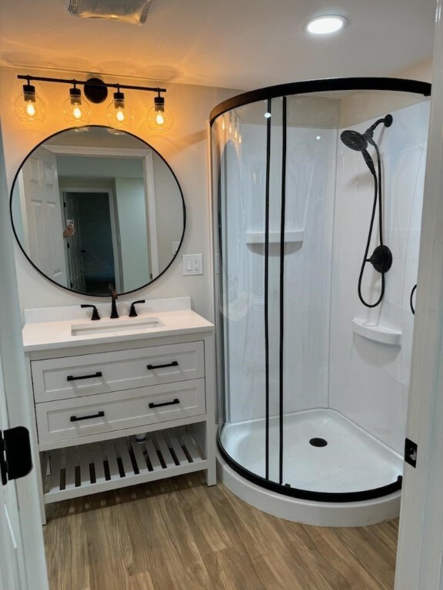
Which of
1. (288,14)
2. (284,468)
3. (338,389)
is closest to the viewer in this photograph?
(288,14)

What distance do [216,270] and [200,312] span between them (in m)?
0.30

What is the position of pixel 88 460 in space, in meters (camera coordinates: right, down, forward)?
(-0.76, 0.95, 2.37)

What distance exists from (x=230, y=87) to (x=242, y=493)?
232 cm

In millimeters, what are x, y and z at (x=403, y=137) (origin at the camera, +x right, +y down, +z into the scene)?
(947, -819, 2145)

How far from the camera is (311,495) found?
2.02m

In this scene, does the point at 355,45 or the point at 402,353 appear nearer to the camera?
the point at 355,45

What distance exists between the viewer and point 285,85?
6.27ft

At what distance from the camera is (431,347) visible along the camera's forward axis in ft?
2.55

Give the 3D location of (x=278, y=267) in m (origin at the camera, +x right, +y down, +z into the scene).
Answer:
(0.33, -0.16, 2.40)

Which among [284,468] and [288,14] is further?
[284,468]

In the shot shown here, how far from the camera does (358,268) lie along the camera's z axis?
2523 millimetres

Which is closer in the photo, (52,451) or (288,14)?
(288,14)

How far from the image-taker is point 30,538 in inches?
32.2

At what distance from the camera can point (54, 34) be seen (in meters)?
1.71

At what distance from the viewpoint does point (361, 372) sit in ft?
8.59

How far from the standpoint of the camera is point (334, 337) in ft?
9.00

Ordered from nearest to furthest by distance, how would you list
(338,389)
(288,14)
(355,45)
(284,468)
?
(288,14) → (355,45) → (284,468) → (338,389)

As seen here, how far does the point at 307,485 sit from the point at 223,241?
1430 millimetres

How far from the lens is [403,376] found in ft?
7.57

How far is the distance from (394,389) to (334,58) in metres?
1.81

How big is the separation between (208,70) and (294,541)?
2.37 meters

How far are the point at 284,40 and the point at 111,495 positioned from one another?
245 centimetres
